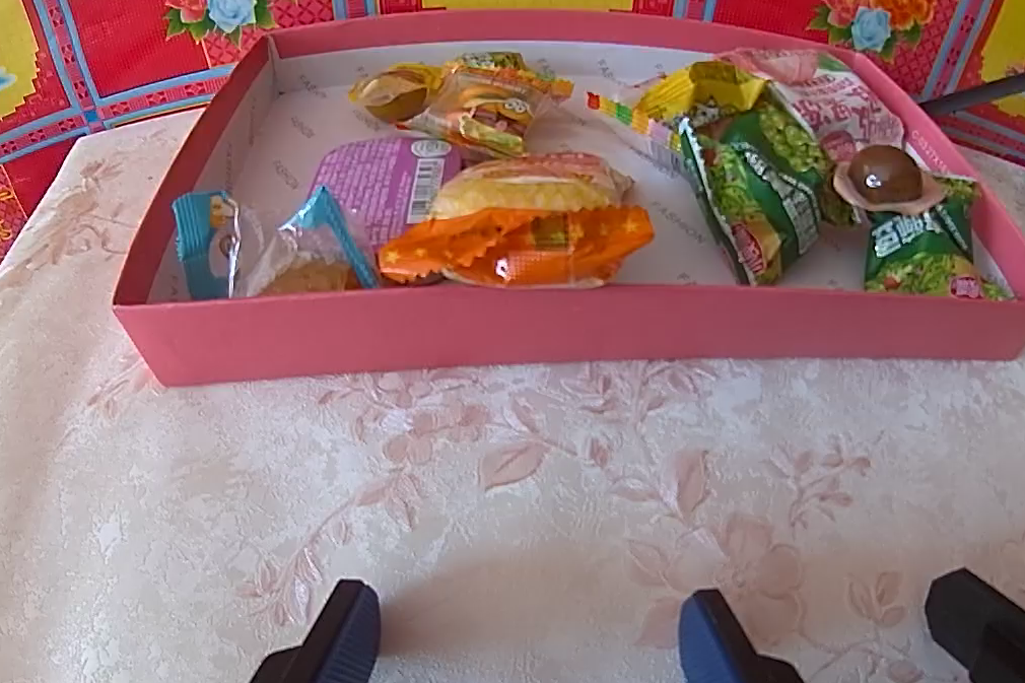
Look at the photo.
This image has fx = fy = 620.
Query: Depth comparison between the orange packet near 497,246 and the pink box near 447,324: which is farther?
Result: The pink box
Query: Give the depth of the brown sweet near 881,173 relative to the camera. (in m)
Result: 0.157 m
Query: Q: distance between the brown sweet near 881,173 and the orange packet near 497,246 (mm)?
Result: 132 mm
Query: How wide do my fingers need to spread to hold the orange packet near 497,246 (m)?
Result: 0.015 m
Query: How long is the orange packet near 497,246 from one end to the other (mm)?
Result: 51 mm
